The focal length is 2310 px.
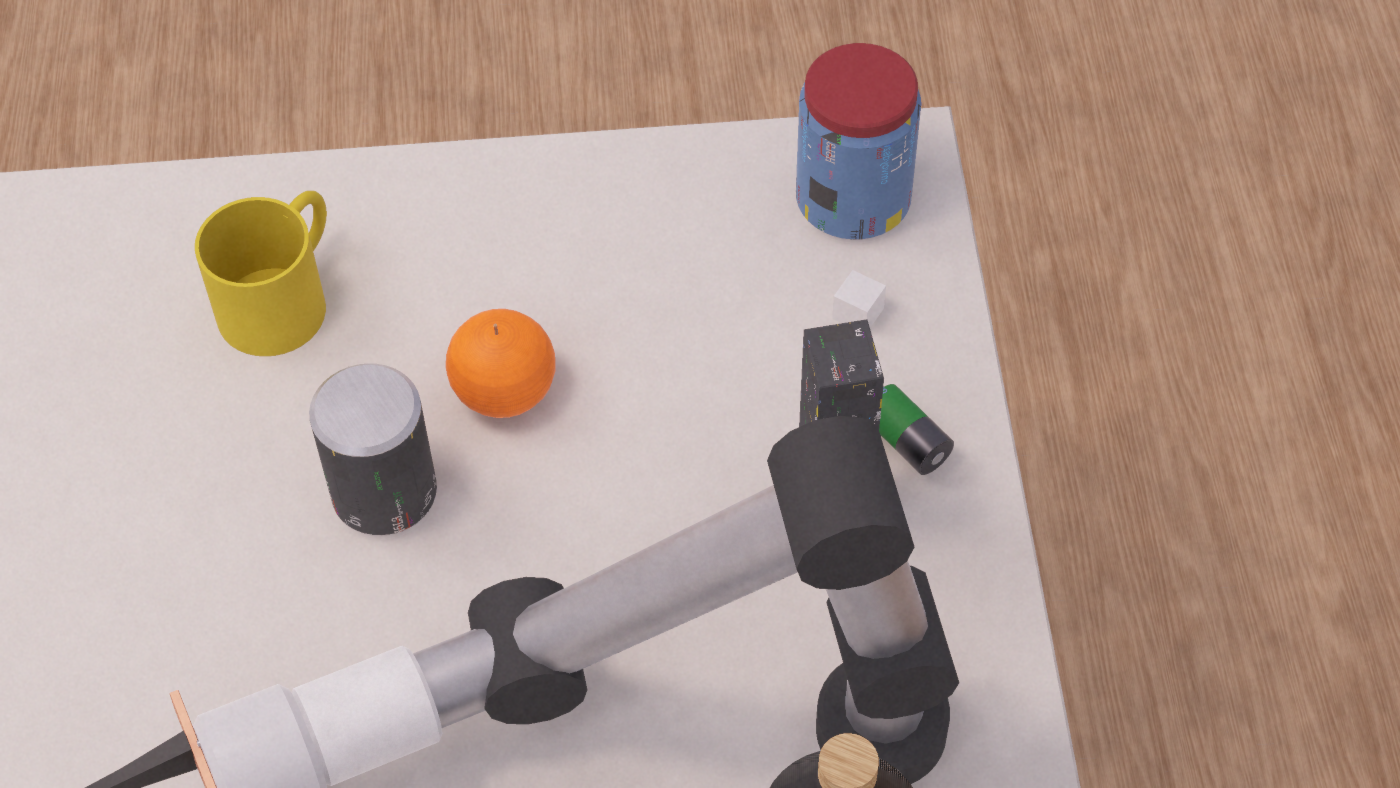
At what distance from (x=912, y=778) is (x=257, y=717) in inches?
16.35

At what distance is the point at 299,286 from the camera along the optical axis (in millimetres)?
1643

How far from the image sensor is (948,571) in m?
1.578

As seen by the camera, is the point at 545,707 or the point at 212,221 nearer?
the point at 545,707

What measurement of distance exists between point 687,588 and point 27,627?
51.0 centimetres

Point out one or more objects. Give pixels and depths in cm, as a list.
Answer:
- jar [857,141]: 164.5 cm
- block [858,299]: 167.4 cm

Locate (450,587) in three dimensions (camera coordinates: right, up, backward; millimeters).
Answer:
(-170, -132, -1575)

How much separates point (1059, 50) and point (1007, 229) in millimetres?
294

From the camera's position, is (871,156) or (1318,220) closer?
(871,156)

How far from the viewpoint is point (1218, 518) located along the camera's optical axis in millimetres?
2478

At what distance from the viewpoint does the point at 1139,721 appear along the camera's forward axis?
234.4cm

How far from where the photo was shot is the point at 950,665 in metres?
1.379

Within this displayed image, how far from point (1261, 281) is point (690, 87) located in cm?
72.4

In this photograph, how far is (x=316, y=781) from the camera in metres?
1.399

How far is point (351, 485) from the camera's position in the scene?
5.061 ft

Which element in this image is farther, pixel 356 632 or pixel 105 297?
pixel 105 297

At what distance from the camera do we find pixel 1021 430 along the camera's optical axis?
100.16 inches

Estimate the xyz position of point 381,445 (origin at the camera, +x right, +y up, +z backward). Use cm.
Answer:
(-20.8, -3.4, -151.0)
